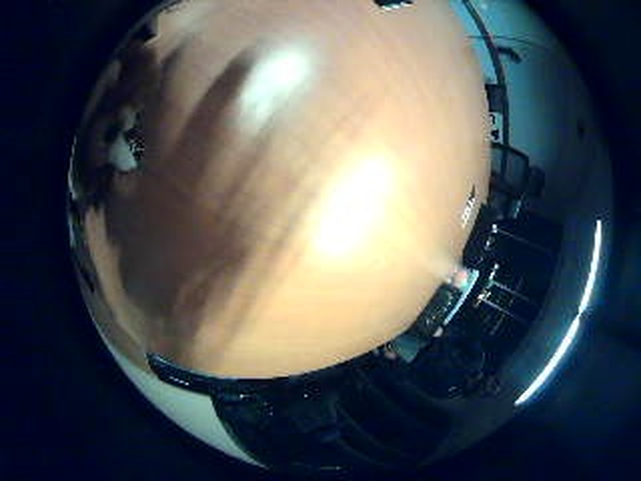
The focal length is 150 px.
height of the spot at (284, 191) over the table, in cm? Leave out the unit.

0.0

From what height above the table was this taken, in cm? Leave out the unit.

11.2

